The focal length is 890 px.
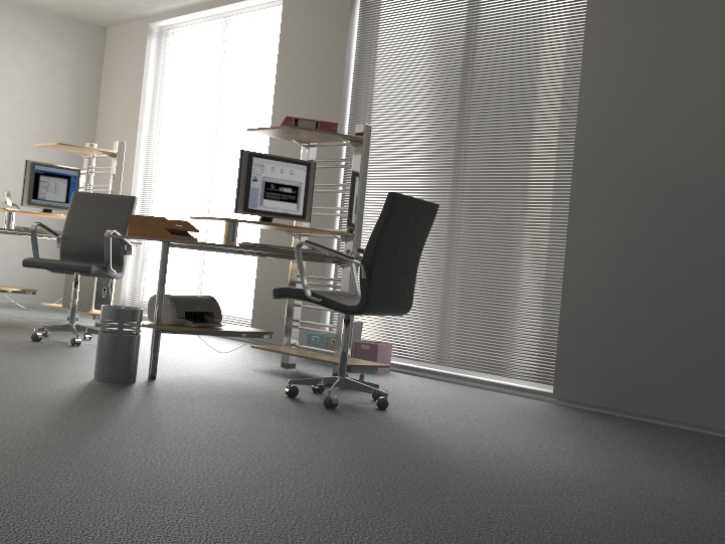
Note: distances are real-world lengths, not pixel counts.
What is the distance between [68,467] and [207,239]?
539 cm

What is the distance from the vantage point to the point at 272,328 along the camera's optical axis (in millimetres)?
7137

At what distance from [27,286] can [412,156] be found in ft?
14.9

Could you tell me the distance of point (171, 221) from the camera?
192 inches

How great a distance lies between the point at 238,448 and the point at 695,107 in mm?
3267

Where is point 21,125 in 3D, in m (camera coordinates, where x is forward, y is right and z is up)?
(8.60, -3.38, 1.45)

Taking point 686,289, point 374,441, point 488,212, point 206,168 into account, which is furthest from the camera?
point 206,168

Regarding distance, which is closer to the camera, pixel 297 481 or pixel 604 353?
pixel 297 481

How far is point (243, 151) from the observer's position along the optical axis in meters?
5.18

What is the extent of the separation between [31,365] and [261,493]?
2540 mm

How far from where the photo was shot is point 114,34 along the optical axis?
29.9 ft

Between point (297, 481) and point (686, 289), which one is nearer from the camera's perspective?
point (297, 481)

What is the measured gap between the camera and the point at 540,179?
5.65 meters

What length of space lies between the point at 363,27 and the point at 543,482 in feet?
14.8

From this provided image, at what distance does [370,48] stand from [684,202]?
9.03 feet

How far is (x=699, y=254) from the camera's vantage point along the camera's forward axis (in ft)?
16.0

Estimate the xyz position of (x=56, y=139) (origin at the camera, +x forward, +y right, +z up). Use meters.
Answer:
(8.89, -3.12, 1.35)

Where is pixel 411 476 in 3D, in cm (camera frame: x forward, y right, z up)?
(299, 16, -67)

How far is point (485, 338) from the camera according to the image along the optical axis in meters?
5.85

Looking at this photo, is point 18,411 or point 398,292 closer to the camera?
point 18,411

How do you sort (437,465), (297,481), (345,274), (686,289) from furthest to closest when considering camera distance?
(345,274), (686,289), (437,465), (297,481)

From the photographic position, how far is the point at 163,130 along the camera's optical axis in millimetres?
8692

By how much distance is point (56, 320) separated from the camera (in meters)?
7.55
